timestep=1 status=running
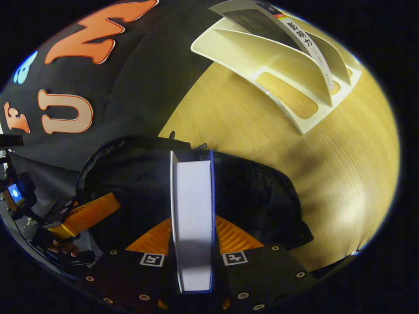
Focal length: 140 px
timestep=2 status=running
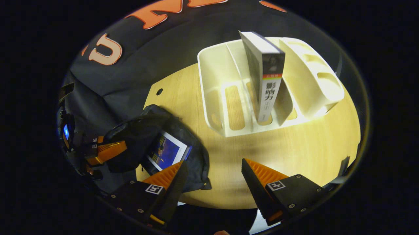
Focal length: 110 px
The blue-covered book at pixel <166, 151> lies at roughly 32.7cm from the camera.
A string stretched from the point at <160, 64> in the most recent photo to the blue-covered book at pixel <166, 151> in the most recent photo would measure 53.3cm.
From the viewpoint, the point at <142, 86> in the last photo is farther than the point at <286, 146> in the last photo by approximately 44.2cm.
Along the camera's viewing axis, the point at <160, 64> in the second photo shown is 47.8cm out.
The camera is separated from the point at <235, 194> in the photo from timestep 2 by 21.5cm.
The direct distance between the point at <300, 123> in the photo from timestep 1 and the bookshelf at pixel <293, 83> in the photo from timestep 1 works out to 10.4cm.
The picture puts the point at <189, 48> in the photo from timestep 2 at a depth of 39.5cm.
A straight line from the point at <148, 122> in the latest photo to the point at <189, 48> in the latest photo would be 44.7cm long.
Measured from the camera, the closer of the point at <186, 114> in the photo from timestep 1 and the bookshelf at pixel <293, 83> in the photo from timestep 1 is the bookshelf at pixel <293, 83> in the photo from timestep 1.
